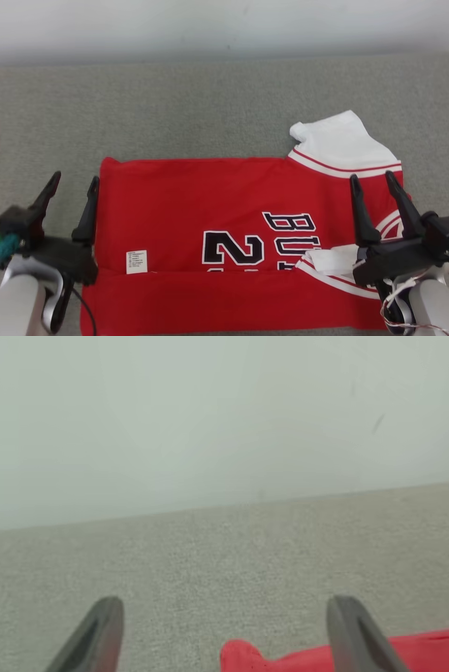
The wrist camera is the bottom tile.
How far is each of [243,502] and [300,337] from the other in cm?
15.9

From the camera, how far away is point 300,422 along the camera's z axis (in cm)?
50.4

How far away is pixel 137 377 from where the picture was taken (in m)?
0.453

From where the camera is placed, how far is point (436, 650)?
0.210m

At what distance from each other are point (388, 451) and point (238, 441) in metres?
0.163

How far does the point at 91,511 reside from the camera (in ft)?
1.606

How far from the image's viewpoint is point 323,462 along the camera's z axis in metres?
0.527

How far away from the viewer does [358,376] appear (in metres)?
0.500

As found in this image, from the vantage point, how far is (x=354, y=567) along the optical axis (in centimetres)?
27.8

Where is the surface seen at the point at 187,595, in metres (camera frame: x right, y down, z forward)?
(-0.020, 0.047, 0.254)

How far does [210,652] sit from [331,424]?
1.142 ft

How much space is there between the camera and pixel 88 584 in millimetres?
264

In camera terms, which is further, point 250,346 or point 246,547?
point 250,346

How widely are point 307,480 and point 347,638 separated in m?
0.449

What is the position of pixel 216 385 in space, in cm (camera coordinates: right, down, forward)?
(-0.8, -10.3, 47.2)

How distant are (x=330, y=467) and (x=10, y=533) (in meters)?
0.322

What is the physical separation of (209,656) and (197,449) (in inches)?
11.91

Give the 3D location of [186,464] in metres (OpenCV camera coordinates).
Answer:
(-0.037, -0.036, 0.493)

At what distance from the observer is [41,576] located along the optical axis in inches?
10.84
